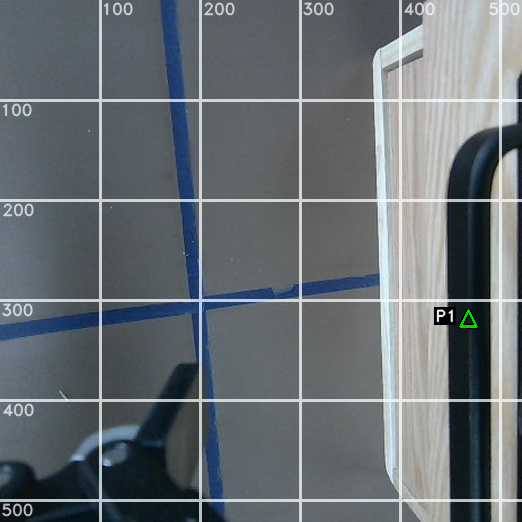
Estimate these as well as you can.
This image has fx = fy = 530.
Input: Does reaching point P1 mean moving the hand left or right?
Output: right
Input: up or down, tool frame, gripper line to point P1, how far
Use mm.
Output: up: 23 millimetres
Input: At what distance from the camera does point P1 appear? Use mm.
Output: about 144 millimetres
